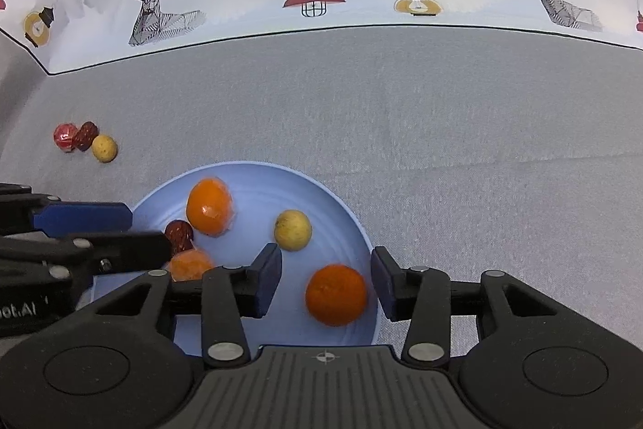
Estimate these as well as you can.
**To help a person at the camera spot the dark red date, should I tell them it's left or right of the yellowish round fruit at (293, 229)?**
left

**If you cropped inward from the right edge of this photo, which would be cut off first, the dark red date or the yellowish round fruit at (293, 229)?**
the yellowish round fruit

